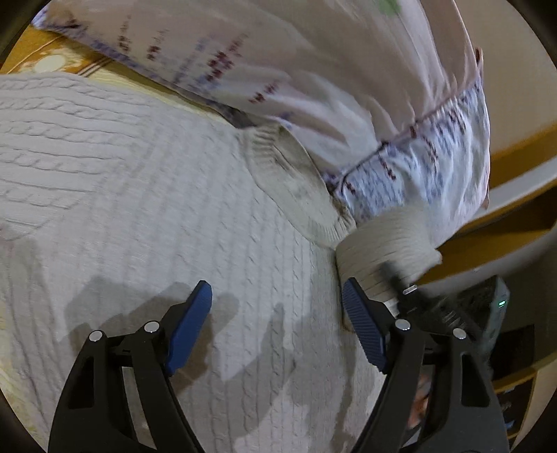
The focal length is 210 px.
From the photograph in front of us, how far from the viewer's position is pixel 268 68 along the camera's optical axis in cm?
15.7

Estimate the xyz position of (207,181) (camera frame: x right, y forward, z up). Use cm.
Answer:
(-5.4, 16.2, 3.5)

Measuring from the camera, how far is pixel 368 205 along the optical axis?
315 millimetres

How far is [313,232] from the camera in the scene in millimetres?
247

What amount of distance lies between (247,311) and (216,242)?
0.180 ft

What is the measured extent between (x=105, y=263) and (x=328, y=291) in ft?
0.701

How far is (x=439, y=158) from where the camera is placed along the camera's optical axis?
253 millimetres

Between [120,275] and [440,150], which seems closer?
[120,275]

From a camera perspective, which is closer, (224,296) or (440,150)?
(224,296)

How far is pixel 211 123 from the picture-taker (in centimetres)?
18.9

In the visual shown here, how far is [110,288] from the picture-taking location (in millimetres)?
88

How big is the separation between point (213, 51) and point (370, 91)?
0.164 meters

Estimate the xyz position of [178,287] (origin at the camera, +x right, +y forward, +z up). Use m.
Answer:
(-0.059, 0.118, -0.037)

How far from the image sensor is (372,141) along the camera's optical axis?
26.7cm

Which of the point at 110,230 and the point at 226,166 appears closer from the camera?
the point at 110,230

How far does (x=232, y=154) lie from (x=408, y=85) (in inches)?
8.22

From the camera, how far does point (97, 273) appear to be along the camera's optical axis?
0.281 feet

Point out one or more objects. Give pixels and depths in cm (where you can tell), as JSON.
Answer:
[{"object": "yellow patterned bedspread", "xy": [52, 59]}, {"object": "pillow", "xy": [313, 70], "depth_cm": 16.0}, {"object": "cream cable-knit sweater", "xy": [146, 181]}]
